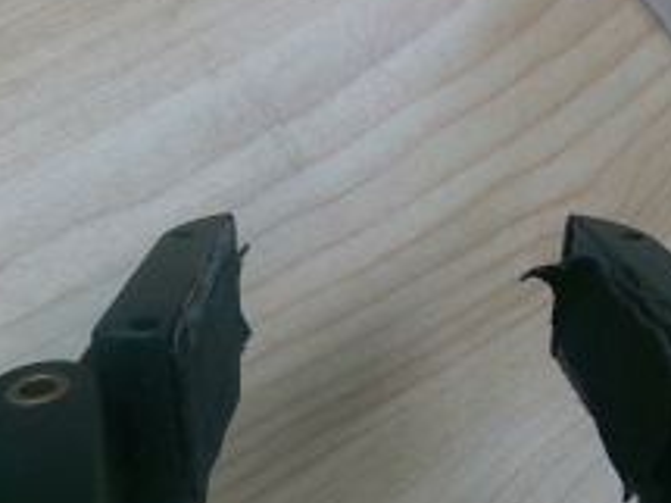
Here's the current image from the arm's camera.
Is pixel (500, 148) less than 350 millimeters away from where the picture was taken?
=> Yep.
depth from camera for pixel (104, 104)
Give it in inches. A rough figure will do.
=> 6 inches.
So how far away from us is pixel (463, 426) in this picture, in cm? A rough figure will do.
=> 14 centimeters.
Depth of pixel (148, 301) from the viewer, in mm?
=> 83 millimeters.
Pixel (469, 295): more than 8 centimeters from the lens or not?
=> Yep.
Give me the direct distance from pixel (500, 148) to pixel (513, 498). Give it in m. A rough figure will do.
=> 0.08 meters.
